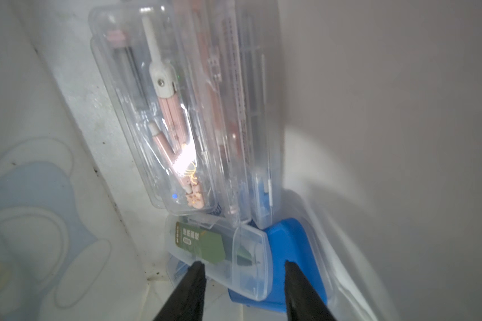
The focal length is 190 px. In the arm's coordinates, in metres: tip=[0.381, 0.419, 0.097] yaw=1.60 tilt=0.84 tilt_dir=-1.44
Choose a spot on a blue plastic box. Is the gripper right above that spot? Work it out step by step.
Blue plastic box: pixel (298, 243)
Where the gripper would land: (290, 233)
Error right in the image ≈ 0.006 m
Error up in the image ≈ -0.005 m
Image right, in the arm's axes = (cos(yaw), sin(yaw)) = (cos(1.60), sin(1.60)) = (-0.029, 1.000)
Image up, in the arm's axes = (-sin(yaw), cos(yaw)) = (-1.000, -0.029)
Move = error right × image right + error up × image up = 0.006 × (-0.029, 1.000) + (-0.005) × (-1.000, -0.029) = (0.005, 0.006) m
Goal = tip + move = (0.381, 0.419) + (0.005, 0.006) = (0.386, 0.425) m
Length of the move = √(0.005² + 0.006²) = 0.008 m
Lined up (within 0.02 m)? 0.008 < 0.02, so yes
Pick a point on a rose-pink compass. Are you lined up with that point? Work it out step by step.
Rose-pink compass: pixel (170, 111)
Where the gripper would land: (290, 233)
Error right in the image ≈ -0.079 m
Error up in the image ≈ 0.059 m
Image right, in the arm's axes = (cos(yaw), sin(yaw)) = (cos(1.60), sin(1.60)) = (-0.029, 1.000)
Image up, in the arm's axes = (-sin(yaw), cos(yaw)) = (-1.000, -0.029)
Move = error right × image right + error up × image up = -0.079 × (-0.029, 1.000) + 0.059 × (-1.000, -0.029) = (-0.057, -0.081) m
Goal = tip + move = (0.381, 0.419) + (-0.057, -0.081) = (0.324, 0.338) m
Length of the move = √((-0.057)² + (-0.081)²) = 0.099 m
Lined up (within 0.02 m)? 0.099 ≥ 0.02, so no
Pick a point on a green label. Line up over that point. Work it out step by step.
Green label: pixel (207, 246)
Where the gripper would land: (290, 233)
Error right in the image ≈ -0.052 m
Error up in the image ≈ -0.036 m
Image right, in the arm's axes = (cos(yaw), sin(yaw)) = (cos(1.60), sin(1.60)) = (-0.029, 1.000)
Image up, in the arm's axes = (-sin(yaw), cos(yaw)) = (-1.000, -0.029)
Move = error right × image right + error up × image up = -0.052 × (-0.029, 1.000) + (-0.036) × (-1.000, -0.029) = (0.038, -0.051) m
Goal = tip + move = (0.381, 0.419) + (0.038, -0.051) = (0.419, 0.368) m
Length of the move = √(0.038² + (-0.051)²) = 0.064 m
Already lined up (within 0.02 m)? 0.064 ≥ 0.02, so no
